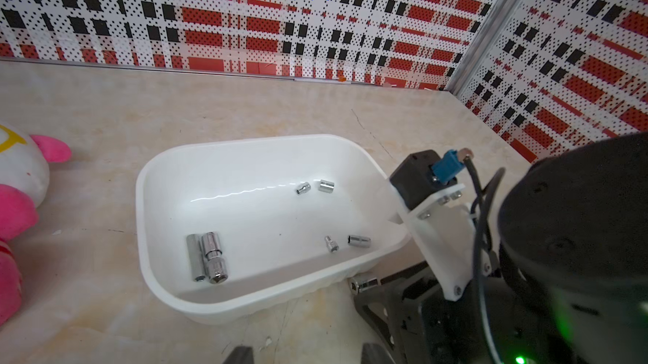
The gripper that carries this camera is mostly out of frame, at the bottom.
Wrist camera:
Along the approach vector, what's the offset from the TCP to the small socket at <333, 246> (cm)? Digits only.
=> 17.7
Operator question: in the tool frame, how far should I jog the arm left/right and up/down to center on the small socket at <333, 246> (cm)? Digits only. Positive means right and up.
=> [+3.1, -6.9]
